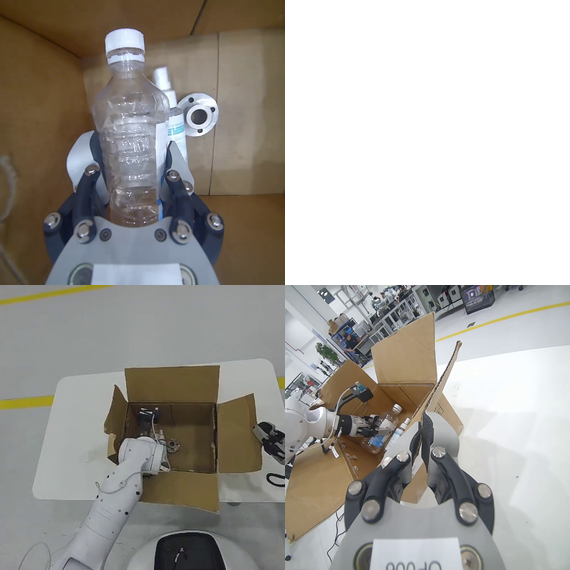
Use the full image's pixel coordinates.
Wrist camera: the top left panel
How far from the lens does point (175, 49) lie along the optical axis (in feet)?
0.52

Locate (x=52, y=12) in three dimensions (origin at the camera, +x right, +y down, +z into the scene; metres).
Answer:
(-0.068, -0.100, 0.086)

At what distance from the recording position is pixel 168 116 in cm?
10.9

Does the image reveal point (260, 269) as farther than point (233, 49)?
No

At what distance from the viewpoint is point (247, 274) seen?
9.3cm

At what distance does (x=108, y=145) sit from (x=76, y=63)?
0.15m

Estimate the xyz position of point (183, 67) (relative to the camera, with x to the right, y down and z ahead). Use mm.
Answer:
(52, -95, 165)

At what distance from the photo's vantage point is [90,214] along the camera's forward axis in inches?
2.56

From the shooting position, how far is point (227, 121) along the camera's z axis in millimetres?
175

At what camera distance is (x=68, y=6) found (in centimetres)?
8.3

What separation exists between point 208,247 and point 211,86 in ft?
0.56

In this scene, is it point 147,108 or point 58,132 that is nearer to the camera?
point 147,108

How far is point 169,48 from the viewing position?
0.16 meters

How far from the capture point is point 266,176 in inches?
7.35

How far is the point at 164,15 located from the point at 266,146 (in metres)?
0.20

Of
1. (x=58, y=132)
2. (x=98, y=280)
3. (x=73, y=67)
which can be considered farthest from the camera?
(x=73, y=67)
